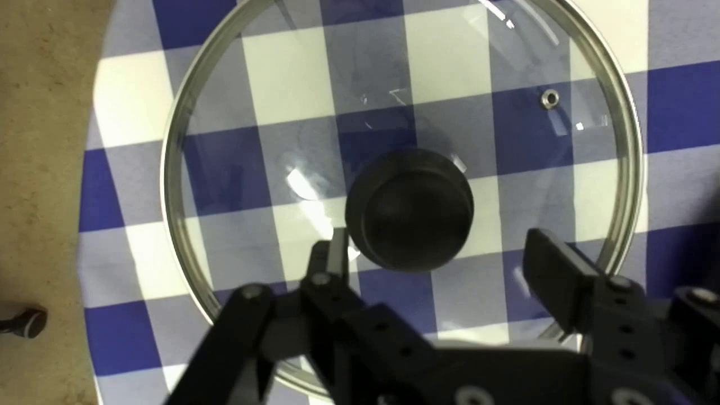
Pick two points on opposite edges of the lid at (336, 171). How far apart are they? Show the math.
Actual span ≈ 25.5 cm
Endpoints: (162, 171), (642, 171)
Span in the image = 642 - 162 = 480 px
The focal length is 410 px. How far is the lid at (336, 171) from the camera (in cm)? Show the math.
Depth = focal length · actual span / span in the image = 410 · 25.5 / 480 = 21.8 cm
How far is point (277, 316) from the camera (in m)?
0.11
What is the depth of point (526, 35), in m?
0.21
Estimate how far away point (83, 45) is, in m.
0.96
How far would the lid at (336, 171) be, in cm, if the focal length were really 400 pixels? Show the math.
Depth = focal length · actual span / span in the image = 400 · 25.5 / 480 = 21.2 cm
